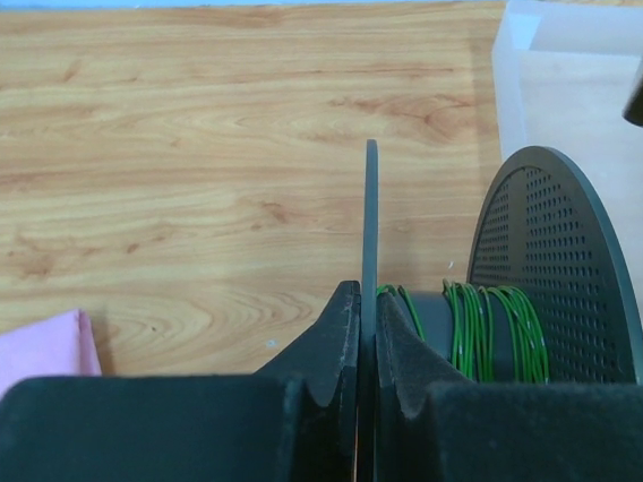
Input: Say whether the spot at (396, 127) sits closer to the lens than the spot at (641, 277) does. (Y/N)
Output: N
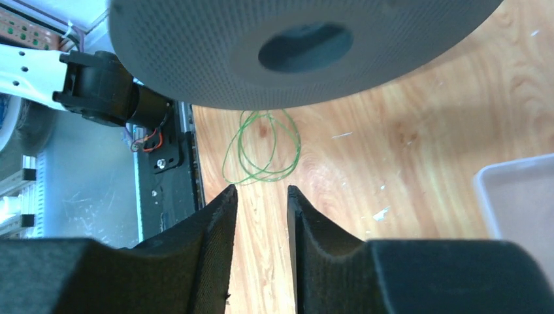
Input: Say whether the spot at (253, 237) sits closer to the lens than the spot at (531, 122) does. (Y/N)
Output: N
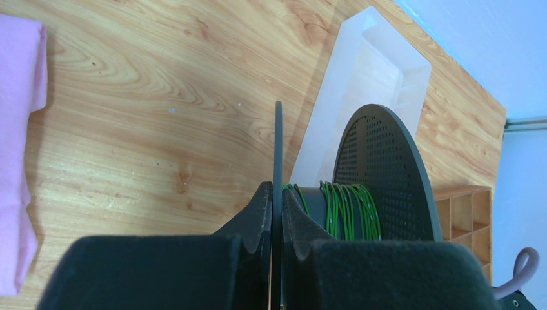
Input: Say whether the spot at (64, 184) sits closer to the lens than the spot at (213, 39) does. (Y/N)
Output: Y
